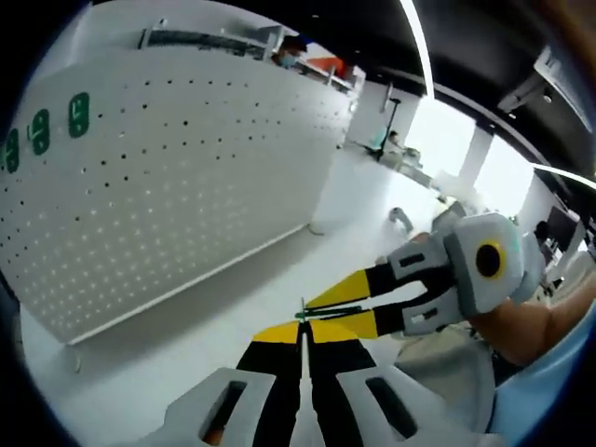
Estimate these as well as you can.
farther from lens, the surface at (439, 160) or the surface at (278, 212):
surface at (439, 160)
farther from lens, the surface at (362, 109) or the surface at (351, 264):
surface at (362, 109)
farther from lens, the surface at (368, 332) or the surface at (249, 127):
surface at (249, 127)
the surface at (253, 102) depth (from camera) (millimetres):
229
